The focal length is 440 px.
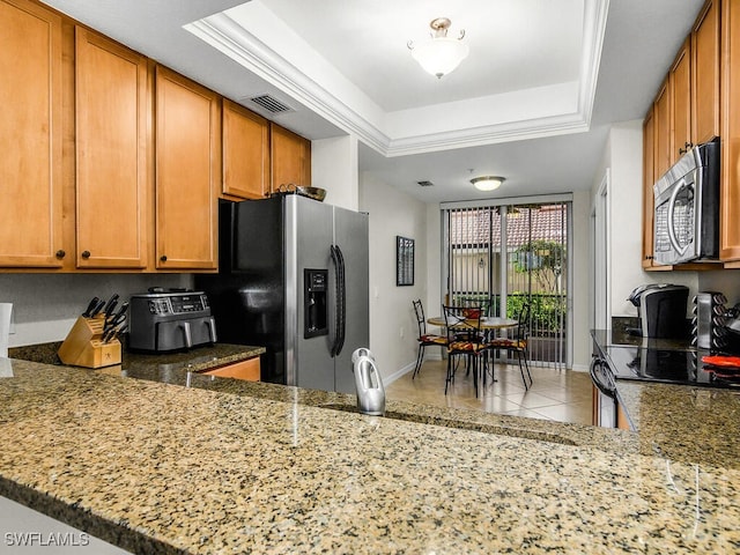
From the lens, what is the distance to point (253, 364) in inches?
93.7

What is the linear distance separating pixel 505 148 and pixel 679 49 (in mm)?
1640

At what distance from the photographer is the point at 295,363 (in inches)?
94.7

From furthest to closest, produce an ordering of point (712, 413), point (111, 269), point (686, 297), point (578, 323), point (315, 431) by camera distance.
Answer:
point (578, 323), point (686, 297), point (111, 269), point (712, 413), point (315, 431)

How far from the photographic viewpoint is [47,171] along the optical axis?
1728 mm

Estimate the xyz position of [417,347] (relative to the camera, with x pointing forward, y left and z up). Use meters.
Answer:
(5.96, -0.65, -0.95)

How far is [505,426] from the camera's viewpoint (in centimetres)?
105

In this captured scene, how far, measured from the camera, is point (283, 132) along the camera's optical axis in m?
3.09

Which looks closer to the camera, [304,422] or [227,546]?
[227,546]

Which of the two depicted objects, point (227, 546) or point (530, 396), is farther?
point (530, 396)

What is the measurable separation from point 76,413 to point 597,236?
15.3 feet

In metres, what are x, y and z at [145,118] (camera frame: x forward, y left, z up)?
(2.12, 1.08, 0.76)

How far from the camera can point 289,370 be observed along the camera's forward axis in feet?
7.84

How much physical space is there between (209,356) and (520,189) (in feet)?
14.5

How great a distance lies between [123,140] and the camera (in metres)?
2.02

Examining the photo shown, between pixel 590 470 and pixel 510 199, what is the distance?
579 centimetres

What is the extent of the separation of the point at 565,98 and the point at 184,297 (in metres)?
2.88

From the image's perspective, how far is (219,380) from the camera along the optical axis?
5.11ft

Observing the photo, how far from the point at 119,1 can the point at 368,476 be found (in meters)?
2.03

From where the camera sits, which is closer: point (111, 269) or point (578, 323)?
point (111, 269)

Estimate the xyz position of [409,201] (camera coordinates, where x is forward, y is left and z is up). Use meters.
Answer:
(5.75, -0.52, 0.99)

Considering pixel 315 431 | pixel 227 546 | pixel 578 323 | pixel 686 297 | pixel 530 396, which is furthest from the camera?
pixel 578 323

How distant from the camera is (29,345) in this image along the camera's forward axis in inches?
76.3
